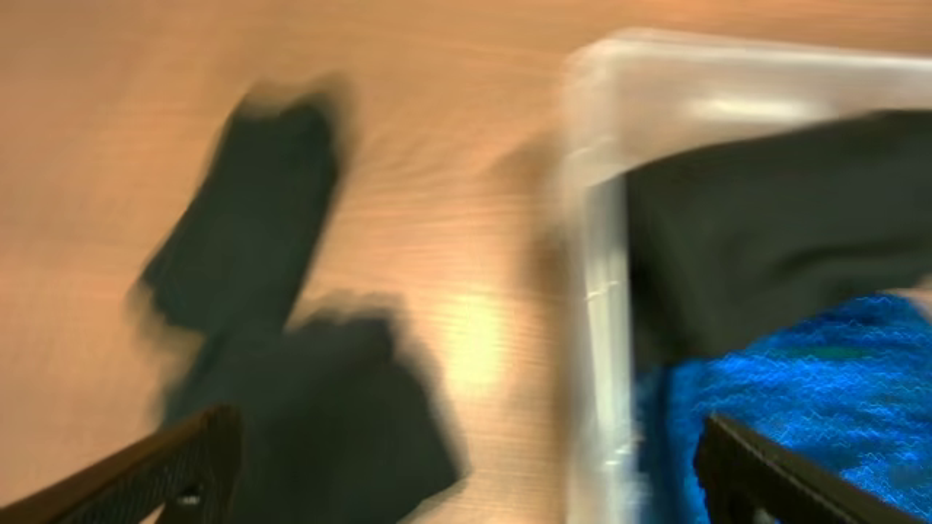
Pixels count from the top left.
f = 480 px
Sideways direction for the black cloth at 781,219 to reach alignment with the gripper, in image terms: left.
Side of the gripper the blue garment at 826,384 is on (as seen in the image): right
